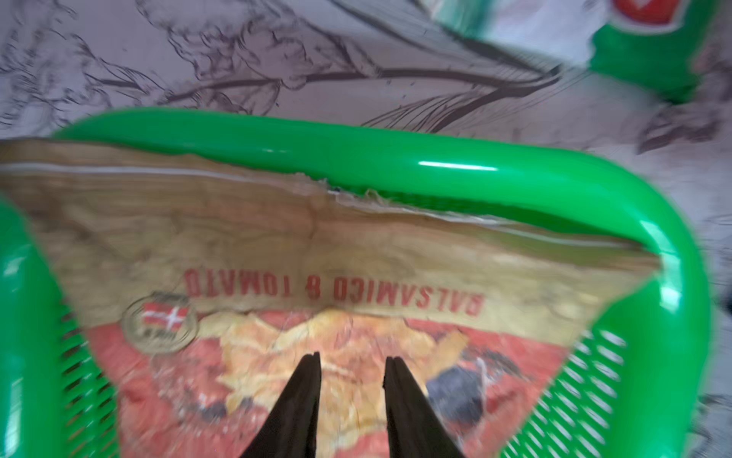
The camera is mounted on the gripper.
Tell me if the tool tip is pointed at the orange-cream bag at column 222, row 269 with no more than 0.025 meters of miss.
A: Yes B: No
B

tool tip to the green basket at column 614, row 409, distance please
A: 0.11 meters B: 0.23 meters C: 0.49 meters
A

